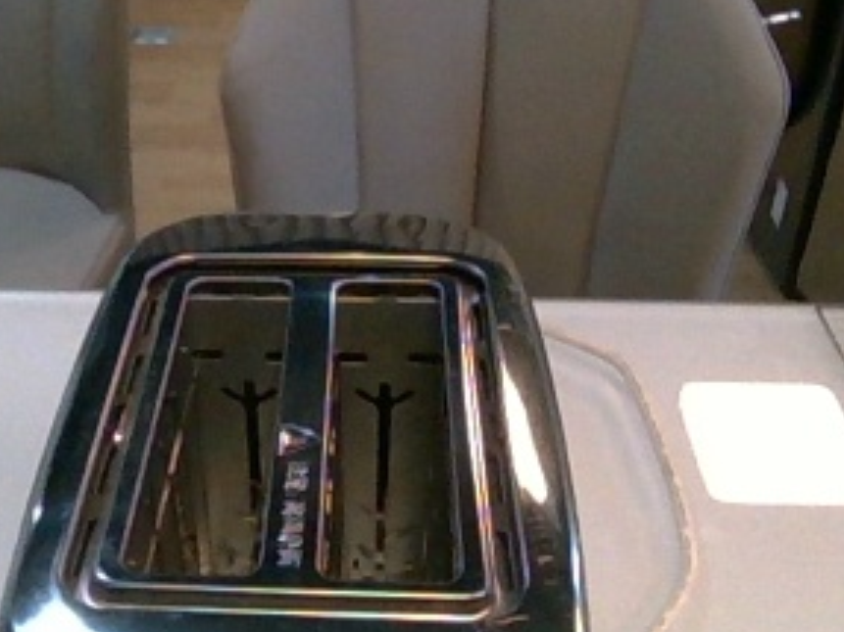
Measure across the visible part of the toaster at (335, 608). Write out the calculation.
Actual size: about 15.1 cm
Opposite edges: (1, 608), (583, 608)
Apparent size = 583 - 1 = 582 px
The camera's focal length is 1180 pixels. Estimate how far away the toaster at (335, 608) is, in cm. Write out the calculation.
Distance from the camera = focal length * actual size / apparent size = 1180 * 15.1 / 582 = 30.6 cm
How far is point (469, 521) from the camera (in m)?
0.326
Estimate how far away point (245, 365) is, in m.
0.446
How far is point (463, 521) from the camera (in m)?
0.326
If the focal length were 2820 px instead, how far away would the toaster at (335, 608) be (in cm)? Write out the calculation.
Distance from the camera = focal length * actual size / apparent size = 2820 * 15.1 / 582 = 73.2 cm
